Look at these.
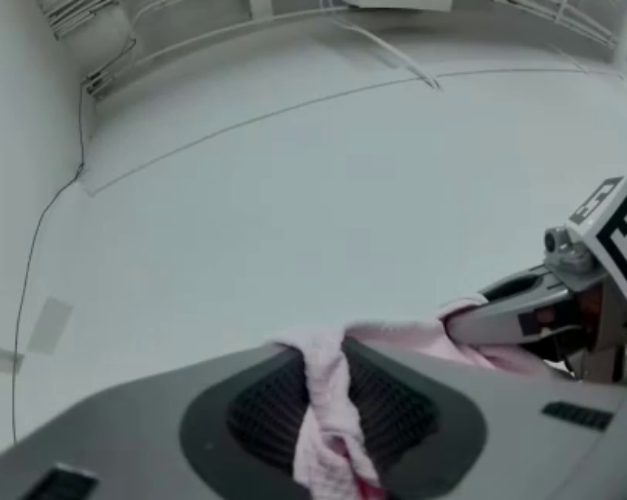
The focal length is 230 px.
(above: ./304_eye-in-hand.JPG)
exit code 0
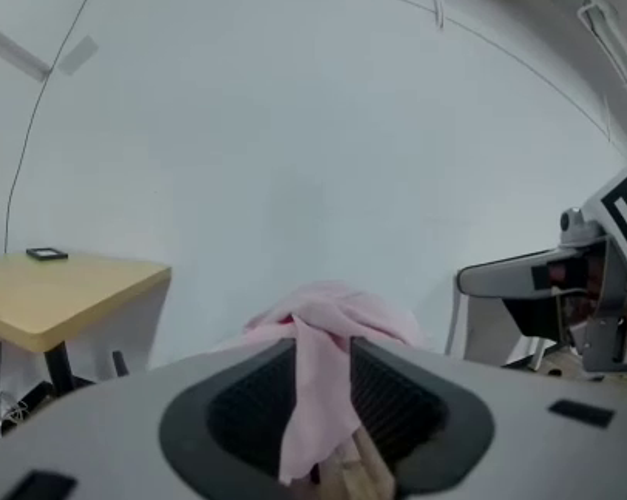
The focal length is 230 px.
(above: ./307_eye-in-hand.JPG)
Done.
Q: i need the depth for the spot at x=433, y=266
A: Roughly 38.7 in
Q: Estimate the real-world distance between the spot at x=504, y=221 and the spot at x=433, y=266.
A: Roughly 21.1 in
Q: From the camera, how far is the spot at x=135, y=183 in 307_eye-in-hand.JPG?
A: Roughly 28.8 in
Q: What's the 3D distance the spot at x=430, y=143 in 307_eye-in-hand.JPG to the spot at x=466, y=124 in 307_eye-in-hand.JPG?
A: Roughly 10.6 in
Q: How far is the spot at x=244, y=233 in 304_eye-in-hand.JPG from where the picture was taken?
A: Roughly 24.3 in
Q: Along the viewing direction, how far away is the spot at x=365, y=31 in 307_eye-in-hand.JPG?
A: Roughly 30.8 in
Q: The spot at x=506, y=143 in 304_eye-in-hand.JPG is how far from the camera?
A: Roughly 27.2 in
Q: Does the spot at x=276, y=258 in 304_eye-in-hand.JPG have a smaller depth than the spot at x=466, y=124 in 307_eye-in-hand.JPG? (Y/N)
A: Y
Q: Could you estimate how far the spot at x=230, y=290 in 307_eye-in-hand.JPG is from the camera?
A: Roughly 33.5 in
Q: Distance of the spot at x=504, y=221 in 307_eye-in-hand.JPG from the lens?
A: Roughly 40.6 in
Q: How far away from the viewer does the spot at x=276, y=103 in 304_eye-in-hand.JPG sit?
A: Roughly 34.5 in
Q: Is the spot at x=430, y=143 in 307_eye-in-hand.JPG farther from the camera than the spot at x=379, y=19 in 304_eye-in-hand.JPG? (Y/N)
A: N
